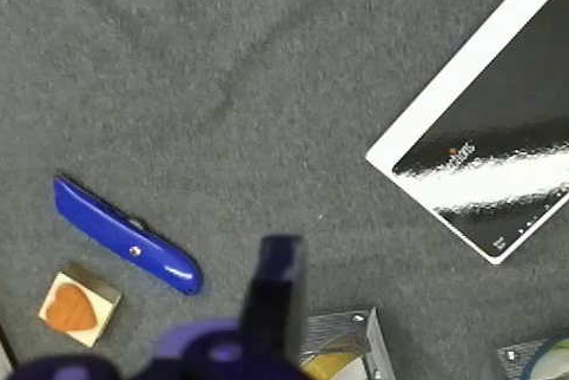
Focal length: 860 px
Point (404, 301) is 0 cm above the tabletop.
